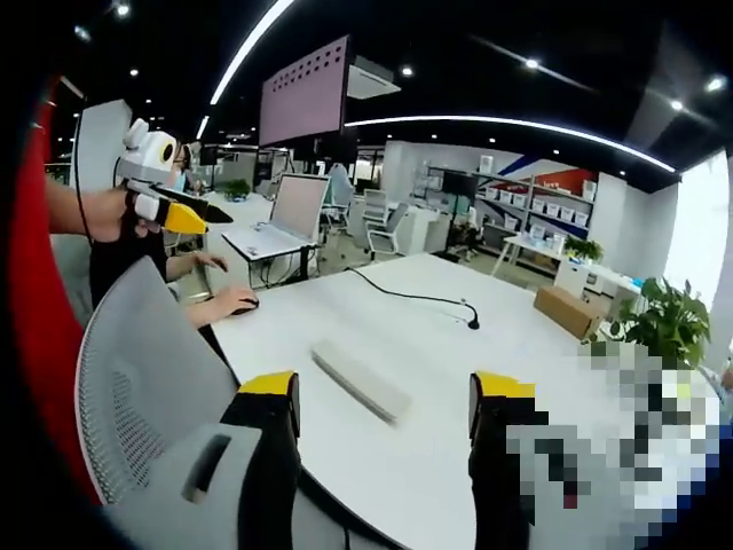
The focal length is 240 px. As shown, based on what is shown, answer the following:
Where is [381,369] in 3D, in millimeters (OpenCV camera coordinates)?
(5, 215, 477)

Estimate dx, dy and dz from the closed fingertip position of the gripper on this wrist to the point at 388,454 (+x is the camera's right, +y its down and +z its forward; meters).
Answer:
(0.002, 0.229, 0.159)

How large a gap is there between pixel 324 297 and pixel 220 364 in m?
0.42

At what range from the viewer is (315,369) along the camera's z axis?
44.5 cm

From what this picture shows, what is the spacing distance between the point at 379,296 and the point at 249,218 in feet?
5.95

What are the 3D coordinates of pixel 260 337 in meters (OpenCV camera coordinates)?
(-0.279, 0.165, 0.502)

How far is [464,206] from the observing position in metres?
4.22

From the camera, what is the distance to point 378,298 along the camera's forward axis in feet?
2.60

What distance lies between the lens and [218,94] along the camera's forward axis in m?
2.51

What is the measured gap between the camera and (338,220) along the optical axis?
329.5cm

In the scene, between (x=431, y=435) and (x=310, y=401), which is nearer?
(x=431, y=435)

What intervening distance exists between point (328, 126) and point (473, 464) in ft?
2.58

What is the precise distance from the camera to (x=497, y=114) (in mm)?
3364

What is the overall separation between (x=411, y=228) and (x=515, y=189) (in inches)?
129.77

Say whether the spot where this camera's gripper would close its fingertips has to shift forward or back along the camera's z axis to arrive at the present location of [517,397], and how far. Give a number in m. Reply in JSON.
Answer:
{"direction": "back", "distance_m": 0.052}

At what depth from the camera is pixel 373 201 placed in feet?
13.68

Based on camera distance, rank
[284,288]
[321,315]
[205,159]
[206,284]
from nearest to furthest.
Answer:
[321,315], [284,288], [206,284], [205,159]

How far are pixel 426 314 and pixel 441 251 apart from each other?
415.3cm

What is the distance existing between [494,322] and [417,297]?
28.3 cm

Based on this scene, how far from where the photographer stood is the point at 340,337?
562mm

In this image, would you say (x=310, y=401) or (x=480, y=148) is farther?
(x=480, y=148)

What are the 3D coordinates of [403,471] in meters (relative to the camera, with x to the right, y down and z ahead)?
(0.035, 0.299, 0.258)

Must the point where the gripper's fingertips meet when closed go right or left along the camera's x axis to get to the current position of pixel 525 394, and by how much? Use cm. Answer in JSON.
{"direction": "right", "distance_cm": 4.8}

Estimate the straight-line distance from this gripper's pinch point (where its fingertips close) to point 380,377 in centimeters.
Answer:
36.8

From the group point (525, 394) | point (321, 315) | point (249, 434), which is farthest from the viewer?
point (321, 315)

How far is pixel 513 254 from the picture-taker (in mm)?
4697

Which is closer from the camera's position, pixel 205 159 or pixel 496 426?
pixel 496 426
